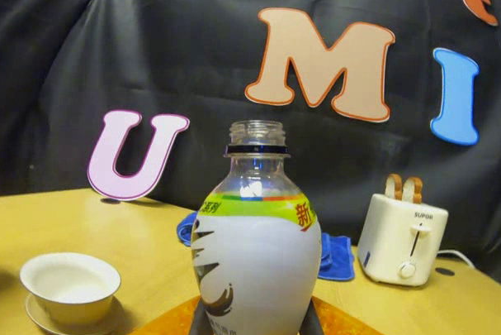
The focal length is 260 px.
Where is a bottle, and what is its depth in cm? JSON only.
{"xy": [254, 232], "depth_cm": 9.5}
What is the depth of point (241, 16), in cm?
61.7
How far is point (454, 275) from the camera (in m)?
0.461
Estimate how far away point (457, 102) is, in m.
0.531
